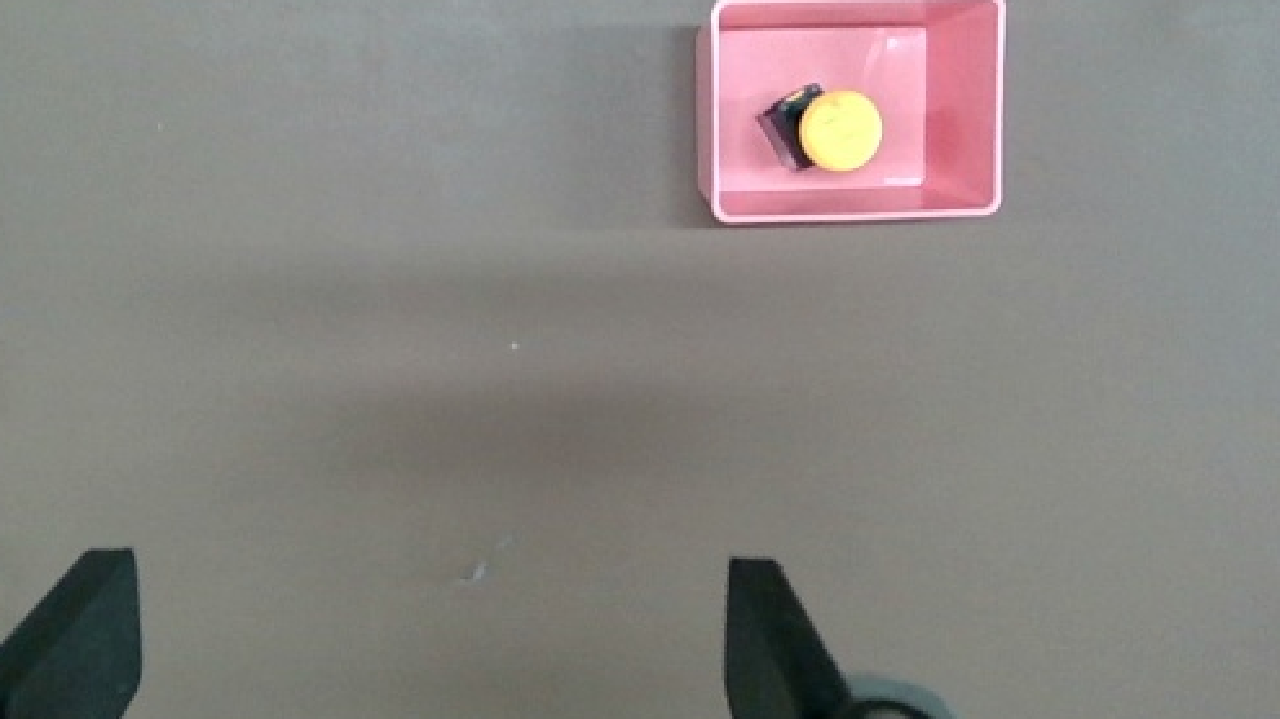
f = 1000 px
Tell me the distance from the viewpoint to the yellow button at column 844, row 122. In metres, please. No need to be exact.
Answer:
0.48
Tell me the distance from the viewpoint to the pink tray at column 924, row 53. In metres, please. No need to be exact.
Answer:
0.55
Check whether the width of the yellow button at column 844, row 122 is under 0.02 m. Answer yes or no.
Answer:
no
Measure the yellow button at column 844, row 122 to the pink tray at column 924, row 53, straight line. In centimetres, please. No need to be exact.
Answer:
11
